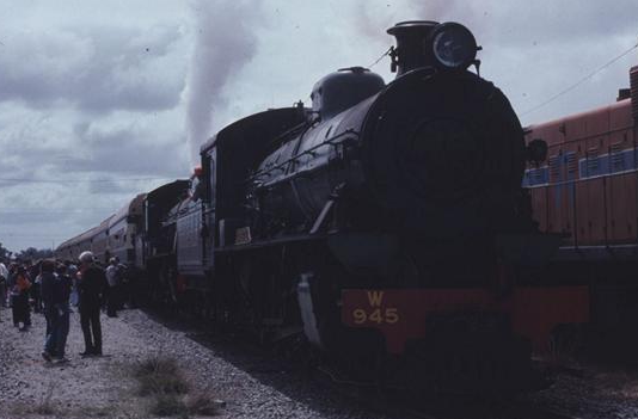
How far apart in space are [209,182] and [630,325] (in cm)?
745

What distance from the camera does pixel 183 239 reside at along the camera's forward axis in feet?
71.7

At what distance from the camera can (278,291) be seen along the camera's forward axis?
1422cm

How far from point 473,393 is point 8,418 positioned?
4.97 meters

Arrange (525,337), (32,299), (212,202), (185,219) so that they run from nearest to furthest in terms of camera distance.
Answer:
1. (525,337)
2. (212,202)
3. (185,219)
4. (32,299)

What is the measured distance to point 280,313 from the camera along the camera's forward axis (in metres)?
14.2

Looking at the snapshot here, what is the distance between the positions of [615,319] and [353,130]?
6.23 meters

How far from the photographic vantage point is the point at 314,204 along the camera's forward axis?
12.9 metres

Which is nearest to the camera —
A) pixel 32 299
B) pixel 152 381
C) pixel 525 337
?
pixel 525 337

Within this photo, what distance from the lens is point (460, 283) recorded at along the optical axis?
11.6 meters

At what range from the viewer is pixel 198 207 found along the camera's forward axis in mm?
19354

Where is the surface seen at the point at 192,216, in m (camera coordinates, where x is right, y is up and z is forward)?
(-2.46, -0.14, 20.23)

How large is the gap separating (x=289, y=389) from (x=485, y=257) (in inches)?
122

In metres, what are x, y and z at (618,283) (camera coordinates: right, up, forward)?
(4.53, -1.12, 15.59)

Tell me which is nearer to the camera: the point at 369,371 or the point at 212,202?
the point at 369,371

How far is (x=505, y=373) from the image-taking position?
1128 centimetres

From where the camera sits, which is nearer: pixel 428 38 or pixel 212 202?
pixel 428 38

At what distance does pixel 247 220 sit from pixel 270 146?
1.53 metres

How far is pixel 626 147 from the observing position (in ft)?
50.2

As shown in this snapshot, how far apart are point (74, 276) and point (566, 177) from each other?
17.6m

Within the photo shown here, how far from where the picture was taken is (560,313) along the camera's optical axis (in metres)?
11.0

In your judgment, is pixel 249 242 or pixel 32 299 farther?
pixel 32 299

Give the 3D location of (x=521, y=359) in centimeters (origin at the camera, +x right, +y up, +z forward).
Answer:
(220, -164, 1122)
